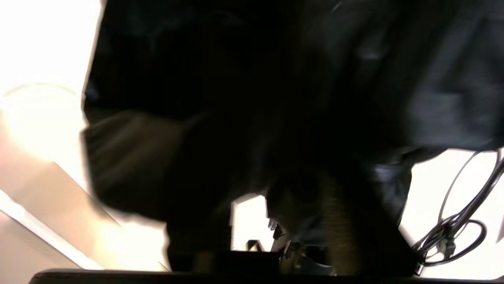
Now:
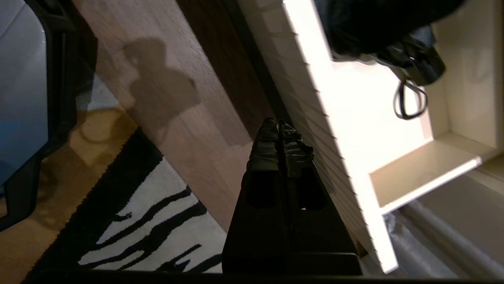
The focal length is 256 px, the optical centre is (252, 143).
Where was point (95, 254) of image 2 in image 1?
out of view
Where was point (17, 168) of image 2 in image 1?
out of view
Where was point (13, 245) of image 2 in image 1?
out of view
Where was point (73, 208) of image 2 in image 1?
out of view
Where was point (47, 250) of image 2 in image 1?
out of view
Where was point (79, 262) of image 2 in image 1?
out of view
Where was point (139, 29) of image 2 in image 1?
out of view
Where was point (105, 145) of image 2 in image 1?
out of view
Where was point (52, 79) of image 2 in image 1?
out of view
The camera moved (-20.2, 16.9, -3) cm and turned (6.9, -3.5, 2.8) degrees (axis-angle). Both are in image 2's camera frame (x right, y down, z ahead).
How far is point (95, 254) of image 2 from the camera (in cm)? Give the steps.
Same point in image 1: out of view, so can't triangulate
Depth ≈ 68.4 cm
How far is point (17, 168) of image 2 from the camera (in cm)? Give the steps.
Same point in image 1: out of view, so can't triangulate
Depth ≈ 35.0 cm
